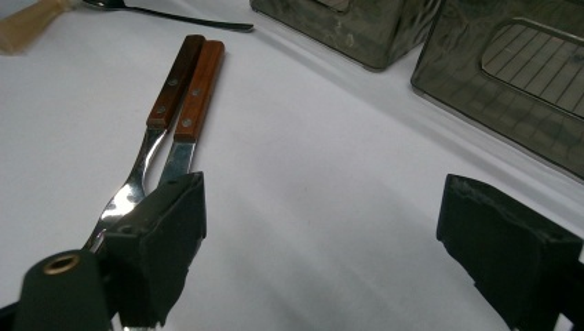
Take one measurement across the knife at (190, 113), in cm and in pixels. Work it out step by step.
Physical span ≈ 1.4 cm
Edges: (181, 111), (204, 118)
Apparent span = √((204 - 181)² + (118 - 111)²) = 24 px
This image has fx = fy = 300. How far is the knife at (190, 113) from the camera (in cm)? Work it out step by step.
Distance from the camera = focal length × physical span / apparent span = 300 × 1.4 / 24 = 17.5 cm
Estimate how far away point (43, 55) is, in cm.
23.4
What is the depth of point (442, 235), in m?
0.094
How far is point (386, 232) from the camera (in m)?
0.142
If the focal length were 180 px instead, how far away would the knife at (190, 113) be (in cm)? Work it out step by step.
Distance from the camera = focal length × physical span / apparent span = 180 × 1.4 / 24 = 10.5 cm
